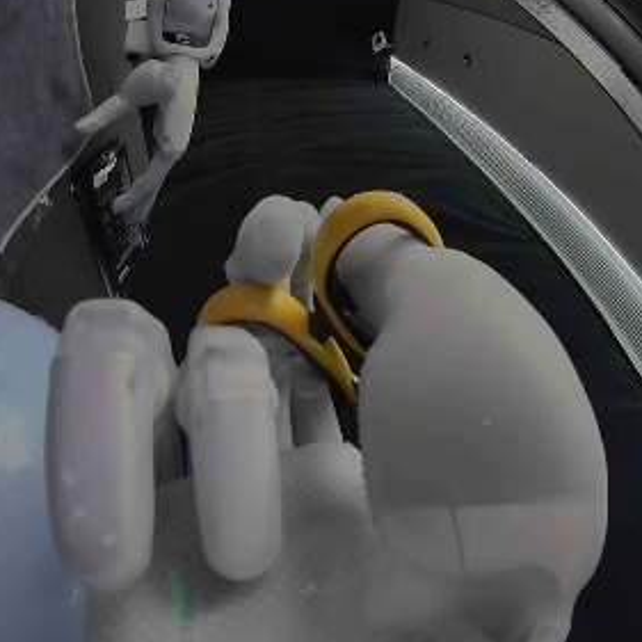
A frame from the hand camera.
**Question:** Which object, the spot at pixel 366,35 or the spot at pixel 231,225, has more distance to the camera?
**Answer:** spot at pixel 366,35

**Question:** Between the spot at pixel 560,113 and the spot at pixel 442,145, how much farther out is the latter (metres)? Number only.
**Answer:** 0.81

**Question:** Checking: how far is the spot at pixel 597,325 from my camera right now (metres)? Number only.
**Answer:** 1.05

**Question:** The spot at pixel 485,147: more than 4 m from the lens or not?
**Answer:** No.

